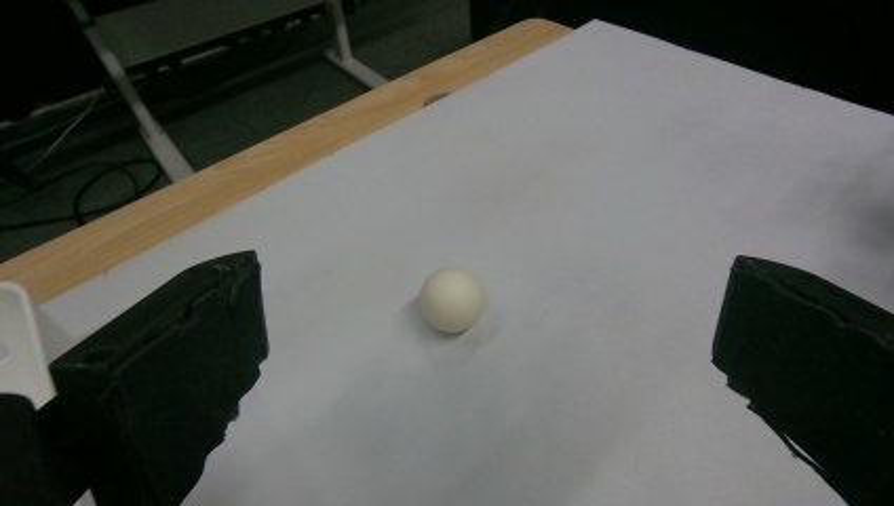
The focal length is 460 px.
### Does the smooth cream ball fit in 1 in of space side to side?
No

